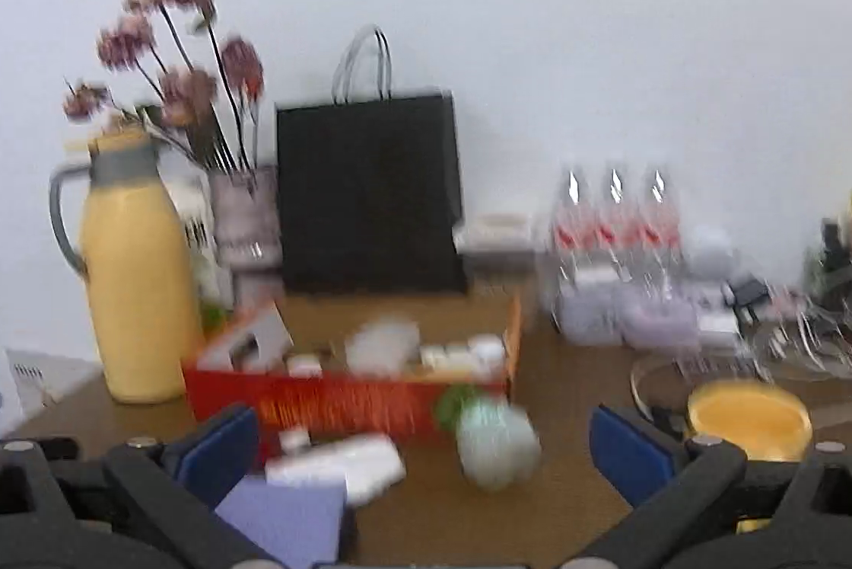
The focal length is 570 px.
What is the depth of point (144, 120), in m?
0.746
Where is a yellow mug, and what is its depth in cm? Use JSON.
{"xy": [748, 420], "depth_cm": 37.0}
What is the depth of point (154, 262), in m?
0.583
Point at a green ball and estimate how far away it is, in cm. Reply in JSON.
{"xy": [497, 442], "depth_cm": 41.8}
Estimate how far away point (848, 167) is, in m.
0.679
